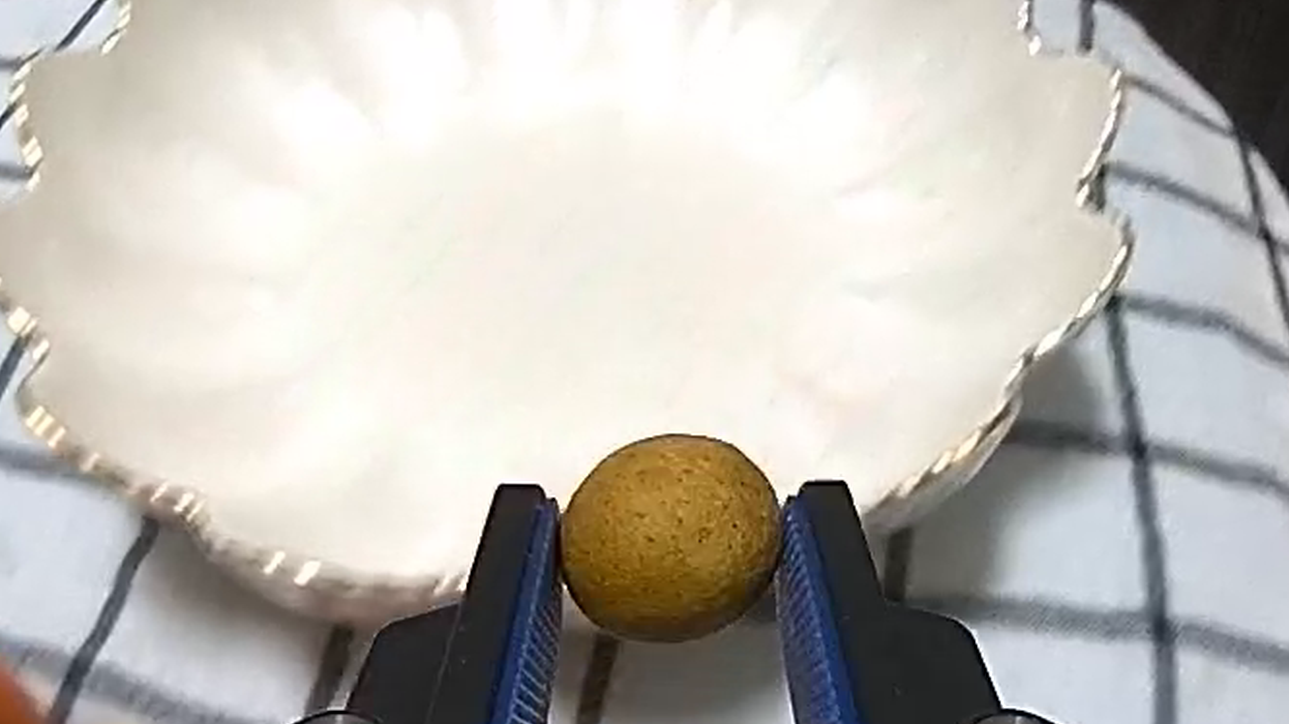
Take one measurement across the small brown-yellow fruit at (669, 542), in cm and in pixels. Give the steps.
Real span ≈ 2.0 cm
Edges: (669, 436), (669, 641)
Span in pixels = 641 - 436 = 205 px
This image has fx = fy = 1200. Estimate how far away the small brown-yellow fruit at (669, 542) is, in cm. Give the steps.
Depth = focal length * real span / span in pixels = 1200 * 2.0 / 205 = 11.7 cm
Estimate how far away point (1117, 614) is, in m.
0.245
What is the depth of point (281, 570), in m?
0.185
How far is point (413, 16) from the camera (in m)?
0.385
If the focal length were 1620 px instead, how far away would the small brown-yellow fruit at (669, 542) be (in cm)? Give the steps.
Depth = focal length * real span / span in pixels = 1620 * 2.0 / 205 = 15.8 cm
